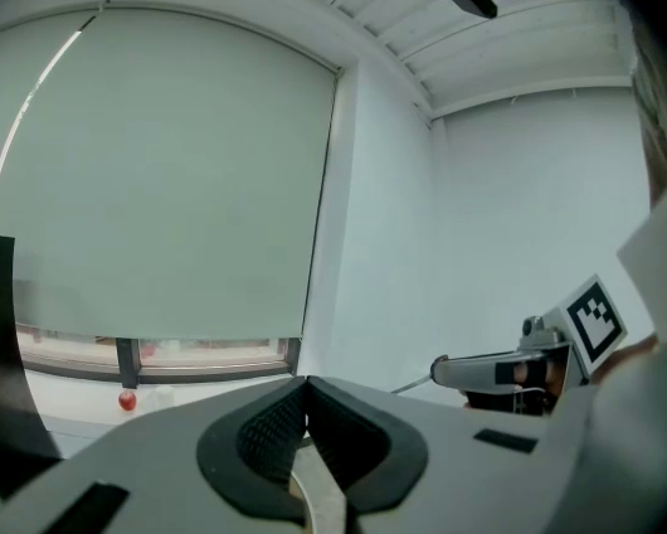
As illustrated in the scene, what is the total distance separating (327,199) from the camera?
1056 millimetres

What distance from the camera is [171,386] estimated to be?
24.93 inches

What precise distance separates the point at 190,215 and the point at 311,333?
2.747ft

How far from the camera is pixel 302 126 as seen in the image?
976 mm

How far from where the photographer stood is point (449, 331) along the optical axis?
1.401 m

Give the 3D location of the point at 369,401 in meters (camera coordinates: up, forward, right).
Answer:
(-0.056, 0.069, 0.016)

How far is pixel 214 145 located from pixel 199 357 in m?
1.164

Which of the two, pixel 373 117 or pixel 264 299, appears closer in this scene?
pixel 264 299

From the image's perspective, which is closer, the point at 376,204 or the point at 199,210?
the point at 199,210

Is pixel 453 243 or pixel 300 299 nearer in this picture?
pixel 300 299

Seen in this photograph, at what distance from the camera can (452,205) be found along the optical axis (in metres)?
1.515

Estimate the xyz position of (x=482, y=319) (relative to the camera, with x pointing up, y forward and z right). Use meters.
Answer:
(-0.366, 1.248, 1.144)

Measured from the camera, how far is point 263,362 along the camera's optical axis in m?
1.066

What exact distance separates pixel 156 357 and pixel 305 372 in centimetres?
88.6

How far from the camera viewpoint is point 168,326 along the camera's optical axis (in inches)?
23.52

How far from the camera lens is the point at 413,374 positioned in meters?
1.521

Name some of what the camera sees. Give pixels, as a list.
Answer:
- thin handle (413, 382)

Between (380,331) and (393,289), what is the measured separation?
283 millimetres
